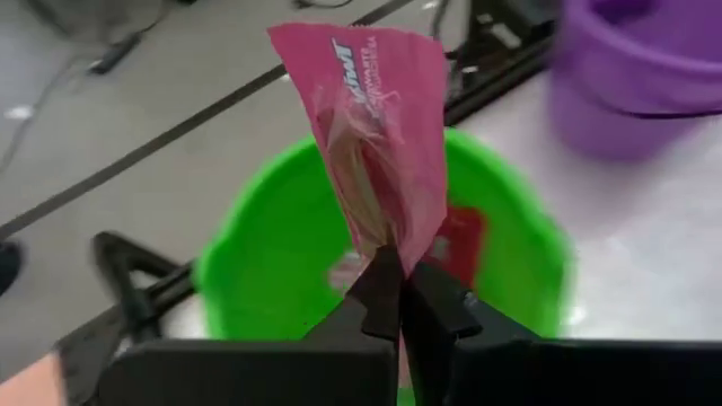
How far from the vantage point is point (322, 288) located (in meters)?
0.266

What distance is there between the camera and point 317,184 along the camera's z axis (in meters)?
0.221

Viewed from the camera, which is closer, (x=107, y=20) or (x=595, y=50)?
(x=595, y=50)

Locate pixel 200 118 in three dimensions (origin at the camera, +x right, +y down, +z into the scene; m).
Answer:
(-0.689, -0.371, 1.531)

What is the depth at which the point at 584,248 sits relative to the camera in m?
0.287

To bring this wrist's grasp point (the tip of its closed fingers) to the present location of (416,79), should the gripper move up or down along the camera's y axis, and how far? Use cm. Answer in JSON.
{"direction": "up", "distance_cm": 5.2}

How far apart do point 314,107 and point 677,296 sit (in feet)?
1.008

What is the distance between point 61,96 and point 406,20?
1.665 m

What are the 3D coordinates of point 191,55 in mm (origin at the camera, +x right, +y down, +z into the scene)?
(-814, -713, 1709)

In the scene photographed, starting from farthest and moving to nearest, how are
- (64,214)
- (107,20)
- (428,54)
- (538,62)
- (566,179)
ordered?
(107,20)
(64,214)
(538,62)
(566,179)
(428,54)

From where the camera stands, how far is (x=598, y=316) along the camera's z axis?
26.5 cm

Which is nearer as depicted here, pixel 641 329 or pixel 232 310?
pixel 232 310

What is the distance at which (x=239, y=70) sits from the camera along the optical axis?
1.617 meters

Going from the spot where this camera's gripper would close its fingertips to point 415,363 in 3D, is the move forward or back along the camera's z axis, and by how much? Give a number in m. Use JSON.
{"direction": "back", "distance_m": 0.025}

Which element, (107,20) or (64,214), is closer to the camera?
(64,214)

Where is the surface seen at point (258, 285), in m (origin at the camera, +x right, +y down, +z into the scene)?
(-0.059, 0.044, 0.205)

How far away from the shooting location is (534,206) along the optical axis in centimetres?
16.8

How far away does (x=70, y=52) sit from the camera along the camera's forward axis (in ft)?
6.101

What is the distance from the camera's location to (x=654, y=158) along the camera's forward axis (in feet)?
1.017

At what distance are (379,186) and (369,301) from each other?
4.0 centimetres

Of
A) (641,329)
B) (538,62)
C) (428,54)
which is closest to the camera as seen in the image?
(428,54)

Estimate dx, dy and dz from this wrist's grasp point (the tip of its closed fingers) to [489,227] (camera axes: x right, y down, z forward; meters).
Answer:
(0.060, -0.008, 0.095)

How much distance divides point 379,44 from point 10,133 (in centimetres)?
229.1

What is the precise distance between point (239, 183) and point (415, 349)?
4.489 ft

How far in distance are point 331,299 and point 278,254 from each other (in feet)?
0.219

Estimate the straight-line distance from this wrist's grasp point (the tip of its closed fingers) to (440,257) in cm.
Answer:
12.6

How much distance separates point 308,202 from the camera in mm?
227
